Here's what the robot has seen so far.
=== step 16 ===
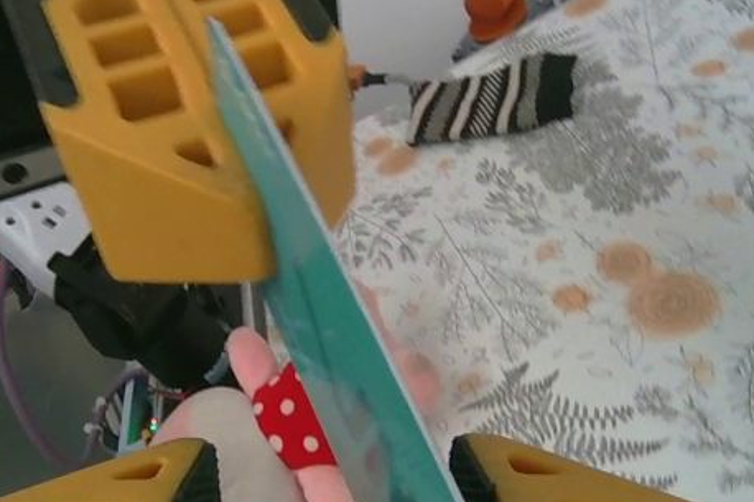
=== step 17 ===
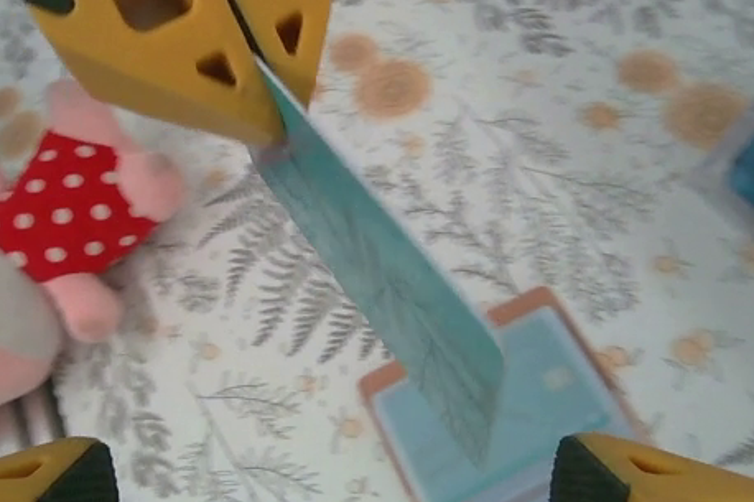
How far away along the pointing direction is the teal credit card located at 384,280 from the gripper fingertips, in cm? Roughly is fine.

2 cm

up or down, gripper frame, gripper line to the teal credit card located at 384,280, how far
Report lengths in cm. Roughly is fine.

up 2 cm

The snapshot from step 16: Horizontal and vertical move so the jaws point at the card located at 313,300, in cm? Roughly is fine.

left 0 cm / up 3 cm

